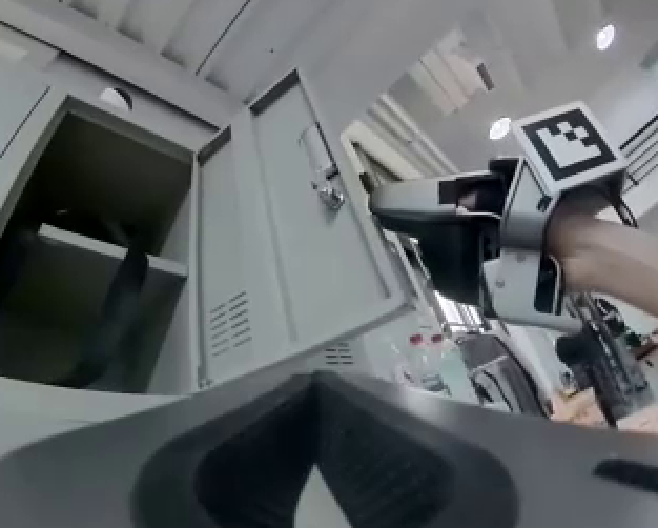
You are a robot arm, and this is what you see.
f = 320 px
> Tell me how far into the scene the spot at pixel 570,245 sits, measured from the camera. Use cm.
It's 20 centimetres away.
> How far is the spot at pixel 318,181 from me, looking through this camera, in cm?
It's 33 centimetres away.
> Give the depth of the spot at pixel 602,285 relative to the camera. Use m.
Depth: 0.20 metres.
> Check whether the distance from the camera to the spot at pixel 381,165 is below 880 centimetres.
Yep.
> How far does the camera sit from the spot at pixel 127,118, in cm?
About 44 centimetres.
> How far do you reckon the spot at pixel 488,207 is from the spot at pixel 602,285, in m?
It comes to 0.10 metres.
